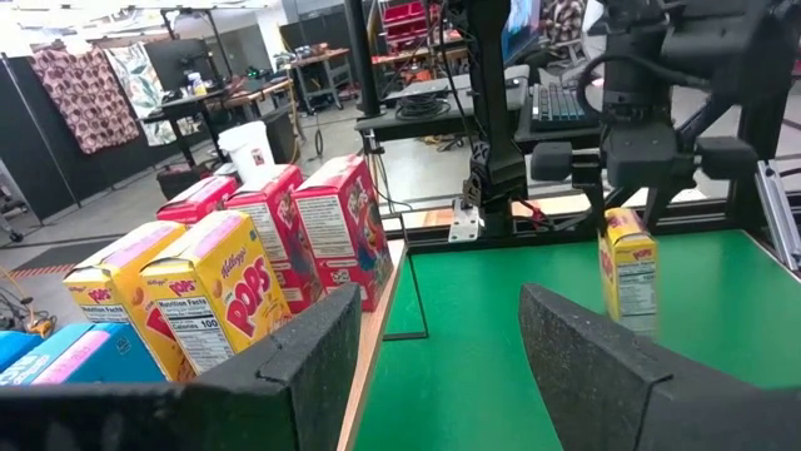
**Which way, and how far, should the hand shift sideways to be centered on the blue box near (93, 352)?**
14.7 cm to the left

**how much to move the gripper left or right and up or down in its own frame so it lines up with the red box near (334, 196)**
6.4 cm to the left; 2.7 cm down

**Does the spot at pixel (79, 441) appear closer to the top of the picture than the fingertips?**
no

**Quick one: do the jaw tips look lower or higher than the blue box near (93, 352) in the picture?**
higher

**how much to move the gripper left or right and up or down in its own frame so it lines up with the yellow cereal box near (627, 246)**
20.8 cm to the right; 9.5 cm down

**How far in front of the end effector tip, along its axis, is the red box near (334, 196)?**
20.3 cm

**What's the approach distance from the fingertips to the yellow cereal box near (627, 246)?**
27.1 cm

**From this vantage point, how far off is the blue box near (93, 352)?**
17.6 cm

